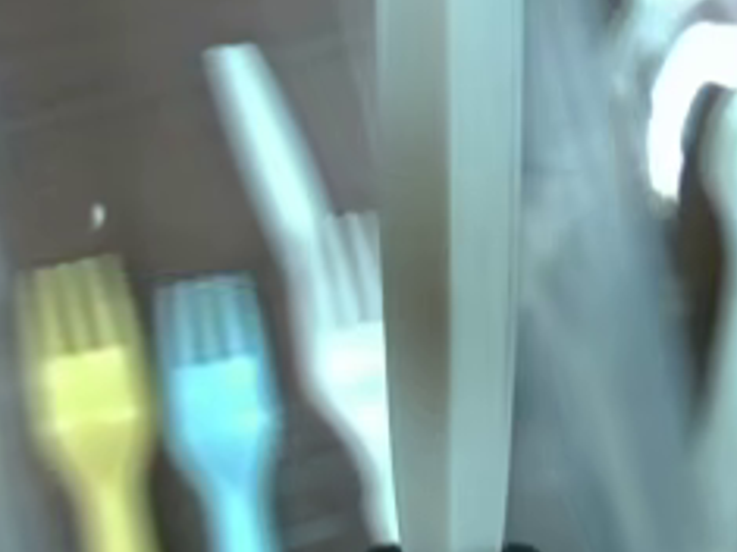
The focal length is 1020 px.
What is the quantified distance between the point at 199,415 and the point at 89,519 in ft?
0.123

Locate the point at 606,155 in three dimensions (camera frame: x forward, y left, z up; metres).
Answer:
(0.310, -0.074, 0.037)

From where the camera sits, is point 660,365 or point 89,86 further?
point 660,365

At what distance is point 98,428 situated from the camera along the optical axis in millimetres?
262

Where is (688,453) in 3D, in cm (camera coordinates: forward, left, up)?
(31.5, -10.1, -5.6)

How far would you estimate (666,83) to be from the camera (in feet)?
1.024

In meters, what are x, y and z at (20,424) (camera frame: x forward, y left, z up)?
(0.269, 0.088, -0.038)

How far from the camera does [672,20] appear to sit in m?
0.310

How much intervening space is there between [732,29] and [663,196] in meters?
0.062

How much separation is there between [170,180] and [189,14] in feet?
0.150

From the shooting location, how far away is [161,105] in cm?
27.8

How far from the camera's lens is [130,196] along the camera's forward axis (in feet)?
0.905

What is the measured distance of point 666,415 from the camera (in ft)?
1.034

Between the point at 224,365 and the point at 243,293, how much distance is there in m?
0.020

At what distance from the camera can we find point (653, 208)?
313 millimetres

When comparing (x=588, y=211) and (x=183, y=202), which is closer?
(x=183, y=202)

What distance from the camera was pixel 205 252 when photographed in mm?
281

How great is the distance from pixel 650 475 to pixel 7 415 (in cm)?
18.7

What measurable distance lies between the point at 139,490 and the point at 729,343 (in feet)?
0.592

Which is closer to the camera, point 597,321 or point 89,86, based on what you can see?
point 89,86

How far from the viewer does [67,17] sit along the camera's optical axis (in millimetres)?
271
